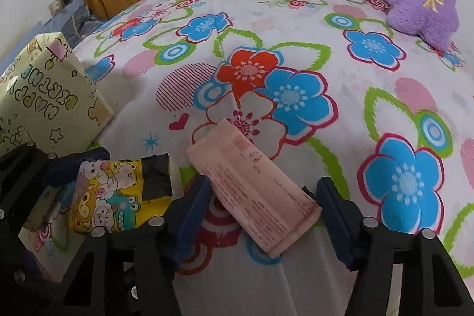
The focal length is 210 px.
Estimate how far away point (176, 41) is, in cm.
23.1
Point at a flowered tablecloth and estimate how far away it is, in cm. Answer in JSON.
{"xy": [333, 72], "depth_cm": 18.4}
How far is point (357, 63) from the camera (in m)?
0.192
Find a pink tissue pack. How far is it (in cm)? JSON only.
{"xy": [255, 187], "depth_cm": 11.4}
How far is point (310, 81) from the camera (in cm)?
17.7
